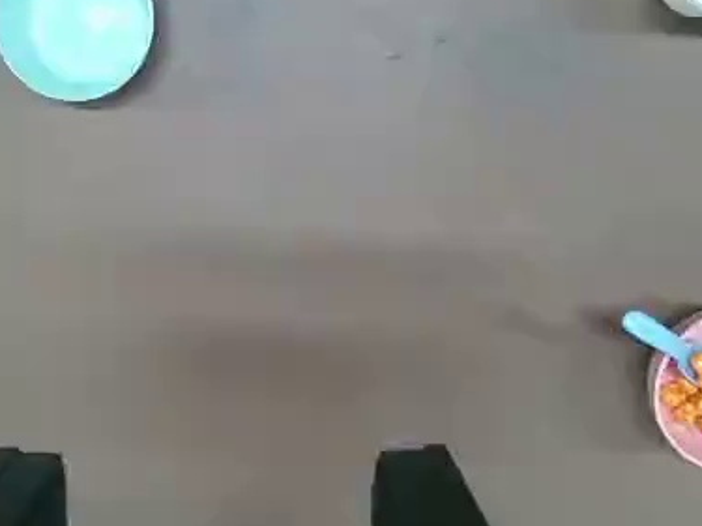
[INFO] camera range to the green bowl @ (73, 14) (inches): 21.0
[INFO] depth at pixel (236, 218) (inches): 22.9
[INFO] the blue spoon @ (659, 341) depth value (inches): 21.6
